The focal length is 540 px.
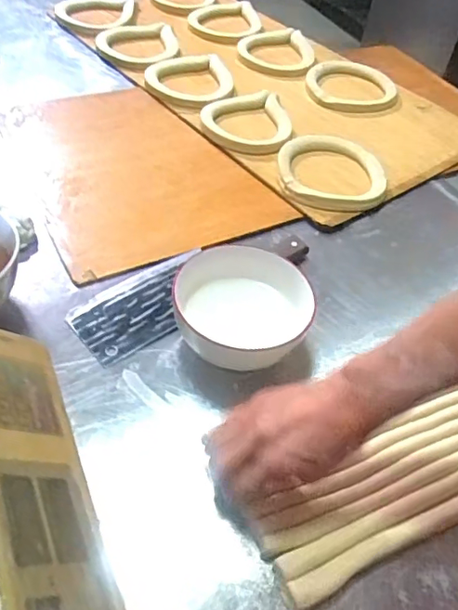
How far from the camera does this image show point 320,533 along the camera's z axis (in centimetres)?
43.0

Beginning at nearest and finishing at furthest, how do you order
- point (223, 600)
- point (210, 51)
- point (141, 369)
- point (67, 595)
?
point (67, 595) < point (223, 600) < point (141, 369) < point (210, 51)

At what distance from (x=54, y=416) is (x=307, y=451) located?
21.7cm

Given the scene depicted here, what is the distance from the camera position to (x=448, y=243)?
0.717m

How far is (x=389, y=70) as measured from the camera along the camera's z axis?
3.436 feet

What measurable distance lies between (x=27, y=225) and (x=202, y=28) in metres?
0.709

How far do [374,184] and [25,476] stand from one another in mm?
594

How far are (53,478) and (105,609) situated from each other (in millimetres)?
98

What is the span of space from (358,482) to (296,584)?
95mm

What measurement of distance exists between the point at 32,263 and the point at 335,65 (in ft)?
2.329

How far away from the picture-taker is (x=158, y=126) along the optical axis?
84.0 centimetres

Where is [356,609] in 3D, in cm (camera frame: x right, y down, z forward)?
(9.5, 22.7, 40.8)

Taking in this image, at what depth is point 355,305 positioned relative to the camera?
0.626 metres

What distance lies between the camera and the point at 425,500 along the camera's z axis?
45.5 centimetres

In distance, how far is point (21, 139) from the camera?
790mm

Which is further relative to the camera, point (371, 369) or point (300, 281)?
point (300, 281)

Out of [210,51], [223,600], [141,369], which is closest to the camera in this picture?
[223,600]

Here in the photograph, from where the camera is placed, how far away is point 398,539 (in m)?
0.435

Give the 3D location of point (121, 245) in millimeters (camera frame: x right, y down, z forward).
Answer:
(-130, -73, 653)

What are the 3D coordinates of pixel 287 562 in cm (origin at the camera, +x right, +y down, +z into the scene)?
(4.5, 19.5, 41.6)

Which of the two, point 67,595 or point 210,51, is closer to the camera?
point 67,595

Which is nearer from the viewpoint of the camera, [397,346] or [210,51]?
[397,346]

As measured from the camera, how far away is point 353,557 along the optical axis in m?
0.424
